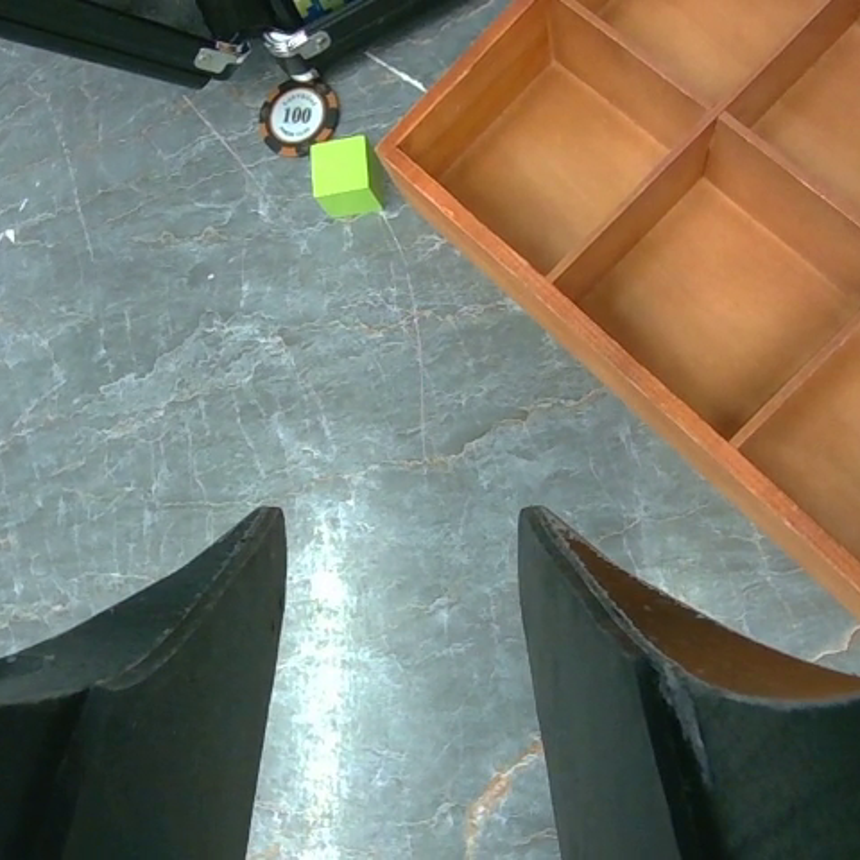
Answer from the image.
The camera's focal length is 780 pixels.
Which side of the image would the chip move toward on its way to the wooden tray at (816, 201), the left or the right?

right

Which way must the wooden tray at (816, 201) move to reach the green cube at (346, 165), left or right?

left

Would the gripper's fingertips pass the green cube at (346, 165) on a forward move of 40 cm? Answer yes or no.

yes

